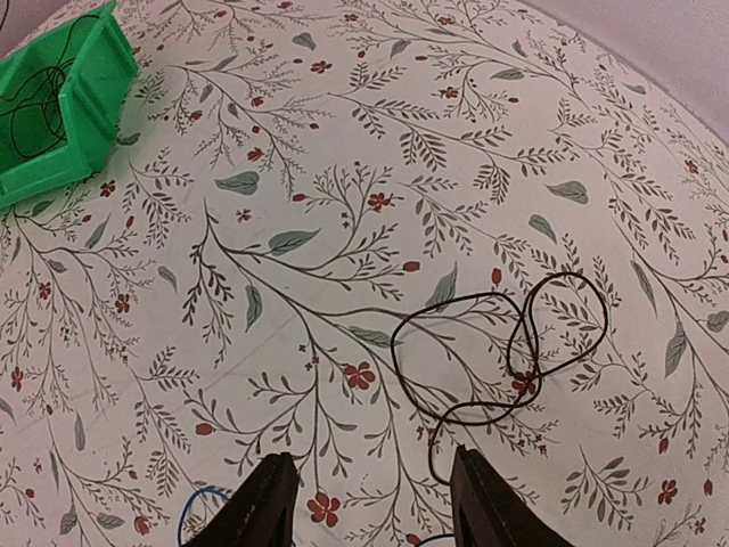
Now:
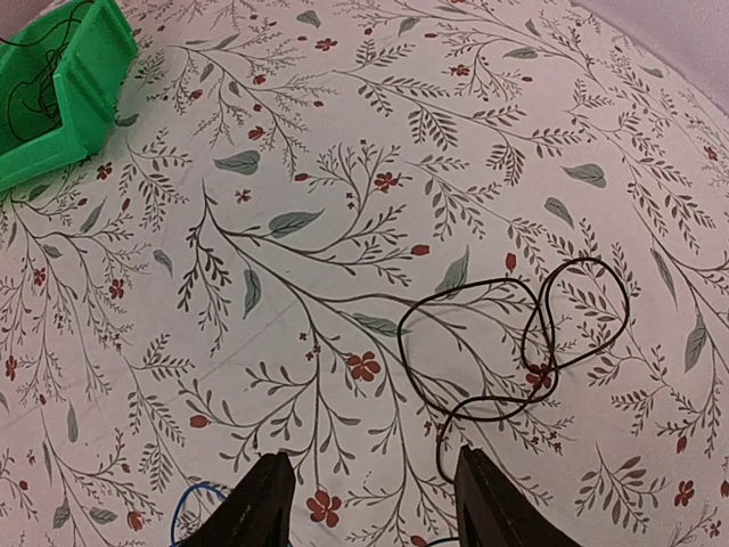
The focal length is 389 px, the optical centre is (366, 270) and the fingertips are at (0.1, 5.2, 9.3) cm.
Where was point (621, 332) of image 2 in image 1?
[602, 340]
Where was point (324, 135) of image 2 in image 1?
[319, 156]
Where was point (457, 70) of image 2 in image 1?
[446, 92]
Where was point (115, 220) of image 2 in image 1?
[120, 237]
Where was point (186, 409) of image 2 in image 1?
[191, 418]
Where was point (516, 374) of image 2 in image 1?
[502, 381]
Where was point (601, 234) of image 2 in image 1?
[583, 248]
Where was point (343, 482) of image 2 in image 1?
[341, 484]
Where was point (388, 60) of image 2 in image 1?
[381, 83]
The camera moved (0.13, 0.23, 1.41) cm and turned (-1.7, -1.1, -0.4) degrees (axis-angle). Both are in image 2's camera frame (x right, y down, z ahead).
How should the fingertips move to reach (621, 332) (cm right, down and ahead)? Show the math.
Same point in image 1: (602, 340)
Lens distortion: too large to triangulate
Estimated depth ~ 18.3 cm
Right of the camera ~ 14.2 cm
Down from the camera ~ 3.4 cm
Offset = (right, down, depth) - fingertips = (14.2, 3.4, 18.3) - (0.1, 5.2, 9.3) = (14.1, -1.8, 9.0) cm
Between the fingers? no
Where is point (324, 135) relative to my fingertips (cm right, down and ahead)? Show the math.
Same point in image 1: (319, 156)
Lens distortion: small
Without the rotation = (319, 156) rotated by (1.7, 1.1, 0.4) degrees = (327, 143)
Shift in y = 143 - 135 = 8 px, too small to triangulate
Estimated depth ~ 23.9 cm
Right of the camera ~ -2.7 cm
Down from the camera ~ -8.7 cm
Offset = (right, down, depth) - fingertips = (-2.7, -8.7, 23.9) - (0.1, 5.2, 9.3) = (-2.8, -13.9, 14.6) cm
Between the fingers? no
